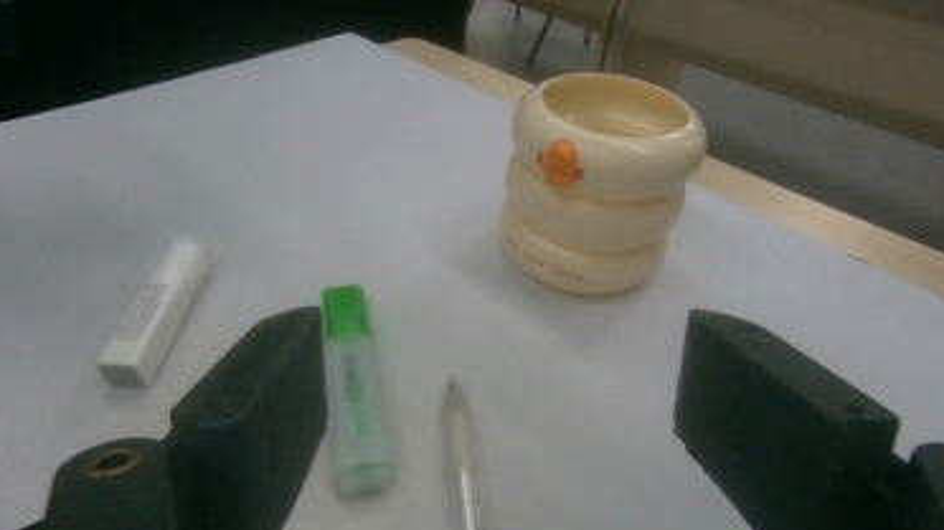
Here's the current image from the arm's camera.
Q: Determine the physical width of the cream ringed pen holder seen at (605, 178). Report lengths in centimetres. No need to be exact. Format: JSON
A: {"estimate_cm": 10}
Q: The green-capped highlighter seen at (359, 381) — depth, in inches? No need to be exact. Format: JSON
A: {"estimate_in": 10}
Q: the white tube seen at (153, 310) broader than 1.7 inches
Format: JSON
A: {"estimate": false}
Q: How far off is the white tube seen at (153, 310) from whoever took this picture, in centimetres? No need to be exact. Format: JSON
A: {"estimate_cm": 27}
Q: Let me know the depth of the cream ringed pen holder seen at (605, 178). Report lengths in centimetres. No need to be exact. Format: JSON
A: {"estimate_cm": 27}
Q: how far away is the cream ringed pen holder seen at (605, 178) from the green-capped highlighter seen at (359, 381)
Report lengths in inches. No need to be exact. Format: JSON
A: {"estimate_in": 6}
